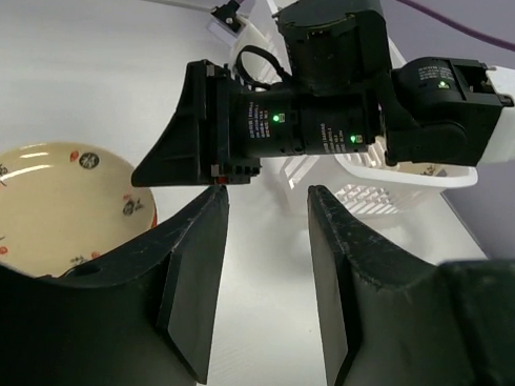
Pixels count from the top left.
jaw tip to the cream plate at (48, 204) distance (centimeters): 32.0
